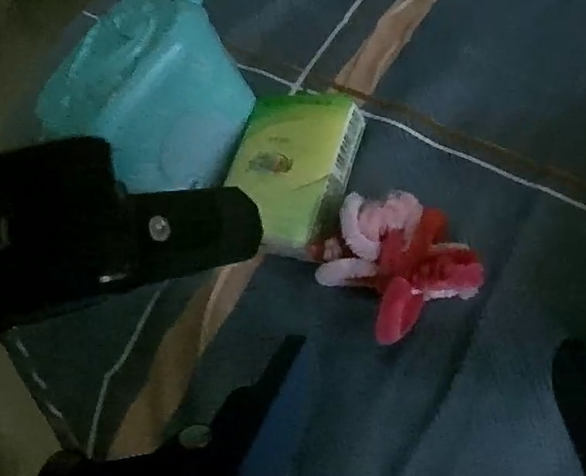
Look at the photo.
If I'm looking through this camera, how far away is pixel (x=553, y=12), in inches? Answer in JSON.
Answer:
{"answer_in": 7.0}
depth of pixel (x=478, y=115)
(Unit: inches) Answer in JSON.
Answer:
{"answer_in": 6.9}
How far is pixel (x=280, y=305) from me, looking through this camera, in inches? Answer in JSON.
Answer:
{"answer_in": 7.2}
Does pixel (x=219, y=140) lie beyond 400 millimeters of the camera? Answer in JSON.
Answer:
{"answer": false}
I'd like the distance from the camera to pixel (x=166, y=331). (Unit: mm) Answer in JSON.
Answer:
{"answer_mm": 204}
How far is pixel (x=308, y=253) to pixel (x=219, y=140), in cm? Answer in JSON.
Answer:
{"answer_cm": 6.5}
